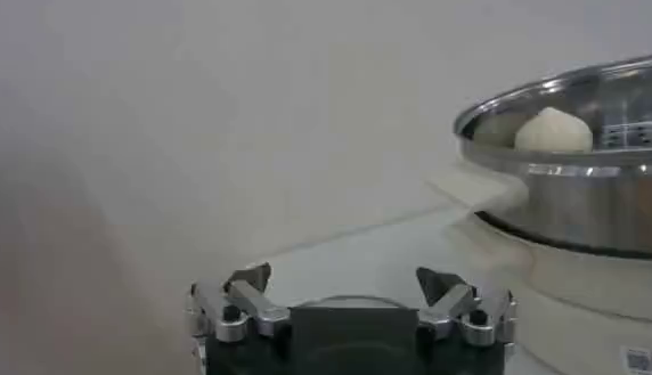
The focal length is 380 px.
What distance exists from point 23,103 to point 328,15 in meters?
0.520

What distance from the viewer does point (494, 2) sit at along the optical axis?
0.563 metres

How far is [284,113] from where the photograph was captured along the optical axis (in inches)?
24.74

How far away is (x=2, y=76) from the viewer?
595 mm

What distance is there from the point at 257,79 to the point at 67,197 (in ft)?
1.349

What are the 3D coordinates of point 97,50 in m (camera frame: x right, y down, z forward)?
(-0.361, -0.216, 0.585)

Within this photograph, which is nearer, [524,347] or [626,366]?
[626,366]

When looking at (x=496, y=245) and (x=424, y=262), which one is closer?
(x=496, y=245)

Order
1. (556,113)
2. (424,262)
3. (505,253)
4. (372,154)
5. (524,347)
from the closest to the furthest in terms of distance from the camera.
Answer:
1. (505,253)
2. (524,347)
3. (556,113)
4. (424,262)
5. (372,154)

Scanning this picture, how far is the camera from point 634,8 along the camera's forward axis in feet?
1.855

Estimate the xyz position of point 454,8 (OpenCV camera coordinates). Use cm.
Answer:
(19.7, -27.4, 56.7)

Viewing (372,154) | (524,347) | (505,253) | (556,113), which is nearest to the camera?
(505,253)

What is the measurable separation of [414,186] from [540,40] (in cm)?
30.6

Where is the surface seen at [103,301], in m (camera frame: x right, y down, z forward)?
(-0.454, 0.232, 0.765)

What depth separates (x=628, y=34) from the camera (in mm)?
579

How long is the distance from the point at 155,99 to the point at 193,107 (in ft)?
0.204

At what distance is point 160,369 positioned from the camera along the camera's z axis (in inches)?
33.00

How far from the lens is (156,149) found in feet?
2.123

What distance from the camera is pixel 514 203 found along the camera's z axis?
27.2 centimetres

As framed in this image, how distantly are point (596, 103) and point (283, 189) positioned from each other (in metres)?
0.473

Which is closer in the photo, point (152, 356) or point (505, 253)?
point (505, 253)

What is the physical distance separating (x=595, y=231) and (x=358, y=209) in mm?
469

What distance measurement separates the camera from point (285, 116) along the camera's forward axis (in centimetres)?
63.0
